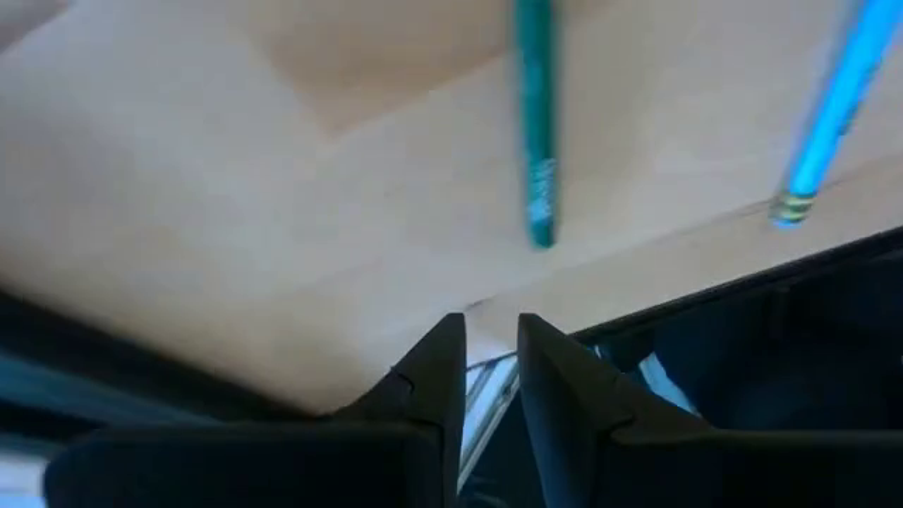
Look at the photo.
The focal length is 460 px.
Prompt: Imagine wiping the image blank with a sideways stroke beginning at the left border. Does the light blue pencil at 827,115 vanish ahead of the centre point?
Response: No.

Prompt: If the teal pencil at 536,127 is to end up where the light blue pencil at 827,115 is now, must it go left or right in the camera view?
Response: Right.

